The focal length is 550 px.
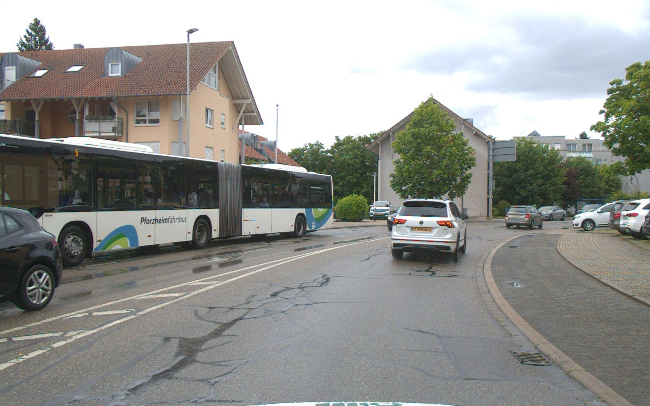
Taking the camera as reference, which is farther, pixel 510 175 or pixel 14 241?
pixel 510 175

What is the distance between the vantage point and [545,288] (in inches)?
404

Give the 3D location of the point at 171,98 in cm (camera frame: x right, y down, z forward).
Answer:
(-1081, -657, 3731)

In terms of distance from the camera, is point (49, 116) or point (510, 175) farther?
point (510, 175)

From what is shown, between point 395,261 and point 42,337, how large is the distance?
9896 millimetres

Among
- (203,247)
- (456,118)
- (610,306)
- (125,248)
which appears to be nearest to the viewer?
(610,306)

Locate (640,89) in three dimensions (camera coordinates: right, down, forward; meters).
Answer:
(20.67, -6.98, 36.40)

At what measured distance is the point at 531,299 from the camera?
29.8 ft

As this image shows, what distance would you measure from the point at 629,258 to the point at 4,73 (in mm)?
43665

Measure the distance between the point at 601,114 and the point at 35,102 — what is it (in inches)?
1514

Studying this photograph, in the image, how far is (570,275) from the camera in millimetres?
11881

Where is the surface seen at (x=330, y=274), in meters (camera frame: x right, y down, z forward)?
(0.00, 1.54, 11.86)

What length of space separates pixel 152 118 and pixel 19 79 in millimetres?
12317

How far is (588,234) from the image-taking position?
83.4 ft

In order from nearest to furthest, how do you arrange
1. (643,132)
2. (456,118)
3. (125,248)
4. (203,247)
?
(125,248) < (203,247) < (643,132) < (456,118)

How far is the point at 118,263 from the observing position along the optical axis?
13.6 meters

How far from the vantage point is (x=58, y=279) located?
786 cm

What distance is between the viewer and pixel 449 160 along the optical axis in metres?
46.9

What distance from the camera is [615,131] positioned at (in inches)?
1349

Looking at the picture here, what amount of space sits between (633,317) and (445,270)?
6071 millimetres

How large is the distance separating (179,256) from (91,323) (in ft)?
28.5

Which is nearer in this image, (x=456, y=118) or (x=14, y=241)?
(x=14, y=241)

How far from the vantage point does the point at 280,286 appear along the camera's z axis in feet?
33.0
